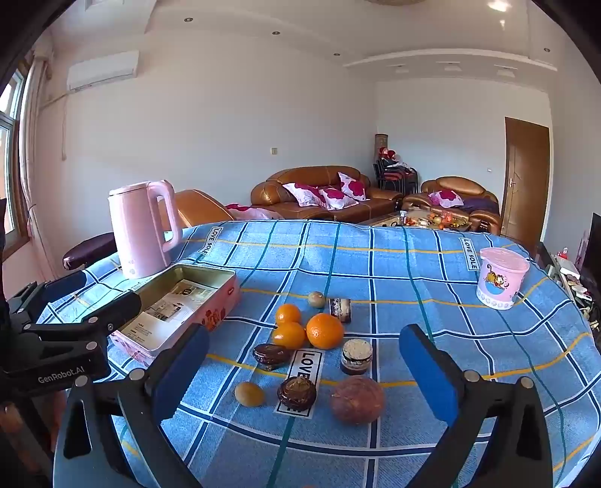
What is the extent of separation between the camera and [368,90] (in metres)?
3.510

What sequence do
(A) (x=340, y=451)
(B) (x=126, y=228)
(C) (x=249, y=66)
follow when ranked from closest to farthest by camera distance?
(A) (x=340, y=451) → (B) (x=126, y=228) → (C) (x=249, y=66)

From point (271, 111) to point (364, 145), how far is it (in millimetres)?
2035

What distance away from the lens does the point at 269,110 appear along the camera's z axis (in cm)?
246.3

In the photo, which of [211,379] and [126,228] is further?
[126,228]

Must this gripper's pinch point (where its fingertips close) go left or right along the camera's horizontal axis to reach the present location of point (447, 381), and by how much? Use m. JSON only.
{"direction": "right", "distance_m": 0.050}

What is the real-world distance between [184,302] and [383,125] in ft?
15.722

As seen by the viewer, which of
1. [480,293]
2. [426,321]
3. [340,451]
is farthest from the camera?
[480,293]

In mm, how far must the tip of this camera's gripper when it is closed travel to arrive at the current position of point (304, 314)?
208

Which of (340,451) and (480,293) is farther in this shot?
(480,293)

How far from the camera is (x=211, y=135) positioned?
6.931 ft

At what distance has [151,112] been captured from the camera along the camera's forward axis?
1580 mm

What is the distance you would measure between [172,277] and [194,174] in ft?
7.074

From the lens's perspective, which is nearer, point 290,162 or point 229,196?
point 229,196

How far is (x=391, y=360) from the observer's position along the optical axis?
237mm

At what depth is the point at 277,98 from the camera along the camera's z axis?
247.0cm

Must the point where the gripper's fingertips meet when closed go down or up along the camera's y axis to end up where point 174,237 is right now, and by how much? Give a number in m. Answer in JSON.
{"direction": "up", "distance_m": 0.084}

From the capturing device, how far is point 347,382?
175mm

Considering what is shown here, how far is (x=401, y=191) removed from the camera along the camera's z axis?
3541 mm

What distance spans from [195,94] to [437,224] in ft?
8.897

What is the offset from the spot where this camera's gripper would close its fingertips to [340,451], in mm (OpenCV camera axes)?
(31, 129, 16)

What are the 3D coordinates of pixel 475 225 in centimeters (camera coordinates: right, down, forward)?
(220.2, -41.6, 232.3)

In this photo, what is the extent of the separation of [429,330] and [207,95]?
9.092 ft

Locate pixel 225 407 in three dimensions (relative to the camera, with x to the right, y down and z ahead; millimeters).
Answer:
(-77, 148, 185)

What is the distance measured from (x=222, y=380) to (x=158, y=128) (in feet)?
8.093

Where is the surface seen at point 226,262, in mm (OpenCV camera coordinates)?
(-171, 9, 498)

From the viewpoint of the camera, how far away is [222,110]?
208.4 centimetres
